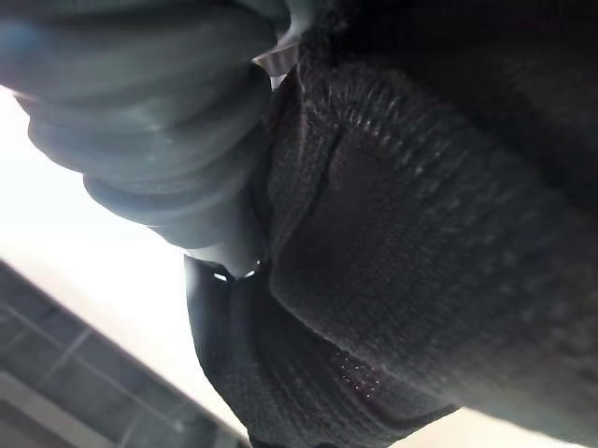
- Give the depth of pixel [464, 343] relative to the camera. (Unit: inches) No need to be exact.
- approximately 2 in
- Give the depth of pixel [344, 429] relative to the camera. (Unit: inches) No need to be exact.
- approximately 3 in
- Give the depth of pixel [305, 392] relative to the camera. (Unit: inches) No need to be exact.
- approximately 3 in
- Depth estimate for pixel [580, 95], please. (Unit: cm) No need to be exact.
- approximately 4 cm
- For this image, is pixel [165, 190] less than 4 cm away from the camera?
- no
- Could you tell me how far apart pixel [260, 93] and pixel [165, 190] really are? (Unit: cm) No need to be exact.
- approximately 3 cm
